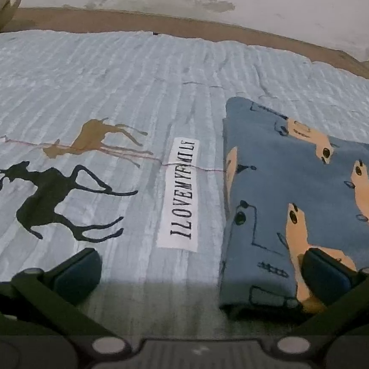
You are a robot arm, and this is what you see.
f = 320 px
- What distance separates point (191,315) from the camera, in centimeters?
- 13.2 centimeters.
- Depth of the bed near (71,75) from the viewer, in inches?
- 15.2 inches.
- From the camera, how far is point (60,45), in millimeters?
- 509 millimeters.
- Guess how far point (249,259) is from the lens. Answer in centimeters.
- 14.1 centimeters.
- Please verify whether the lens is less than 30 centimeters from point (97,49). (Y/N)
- N.
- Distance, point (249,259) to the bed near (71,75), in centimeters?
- 35.5 centimeters.
